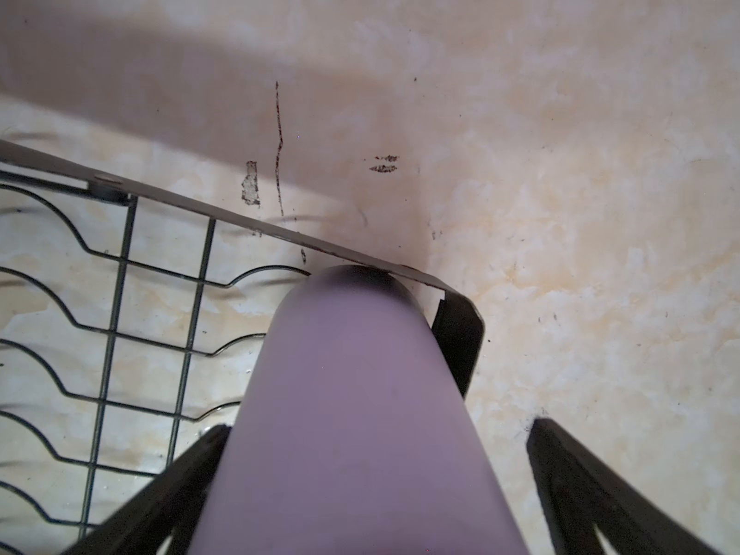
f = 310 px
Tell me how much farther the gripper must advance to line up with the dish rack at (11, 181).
9 cm.
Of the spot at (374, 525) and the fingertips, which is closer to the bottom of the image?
The spot at (374, 525).
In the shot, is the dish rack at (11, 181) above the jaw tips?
Yes.
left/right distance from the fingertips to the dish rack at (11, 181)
Left by 18 cm.
